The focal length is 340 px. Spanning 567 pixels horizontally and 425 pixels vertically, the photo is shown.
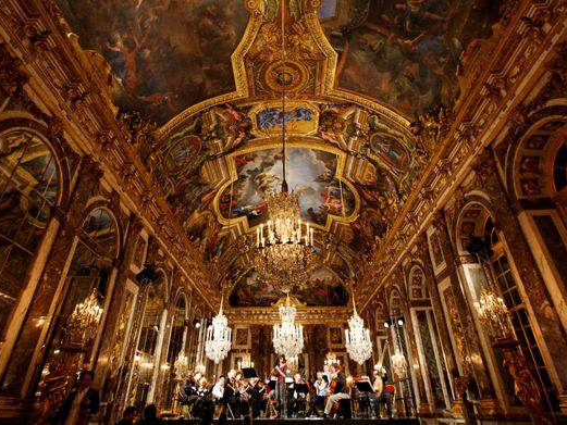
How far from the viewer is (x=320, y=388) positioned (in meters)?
11.1

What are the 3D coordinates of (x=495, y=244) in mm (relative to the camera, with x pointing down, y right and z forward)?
(658, 4435, 7174)

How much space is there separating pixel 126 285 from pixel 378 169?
812 centimetres

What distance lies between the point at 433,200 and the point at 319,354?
13.5 metres

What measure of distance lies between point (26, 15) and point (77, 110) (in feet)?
5.27

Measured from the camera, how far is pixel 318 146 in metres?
11.6

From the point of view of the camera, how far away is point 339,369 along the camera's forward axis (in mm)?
12370

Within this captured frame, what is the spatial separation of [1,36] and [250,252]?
1438 cm

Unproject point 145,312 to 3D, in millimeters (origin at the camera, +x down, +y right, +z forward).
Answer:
(2854, -3945, 9703)

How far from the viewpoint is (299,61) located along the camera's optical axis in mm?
8753

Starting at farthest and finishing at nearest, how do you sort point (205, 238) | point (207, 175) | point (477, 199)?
point (205, 238) → point (207, 175) → point (477, 199)

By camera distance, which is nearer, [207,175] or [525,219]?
[525,219]

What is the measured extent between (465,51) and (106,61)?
23.0 ft

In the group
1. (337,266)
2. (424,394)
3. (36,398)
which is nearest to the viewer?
(36,398)

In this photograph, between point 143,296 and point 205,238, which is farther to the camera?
point 205,238

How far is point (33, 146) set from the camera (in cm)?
543

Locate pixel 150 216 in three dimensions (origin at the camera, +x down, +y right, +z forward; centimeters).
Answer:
(12, -372, 952)

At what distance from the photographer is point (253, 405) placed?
930 cm

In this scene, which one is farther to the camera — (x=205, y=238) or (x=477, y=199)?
(x=205, y=238)

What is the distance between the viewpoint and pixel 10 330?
477 centimetres

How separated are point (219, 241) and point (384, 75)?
10310mm

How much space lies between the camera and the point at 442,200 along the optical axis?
8258 millimetres

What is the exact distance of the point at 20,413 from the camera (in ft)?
15.3
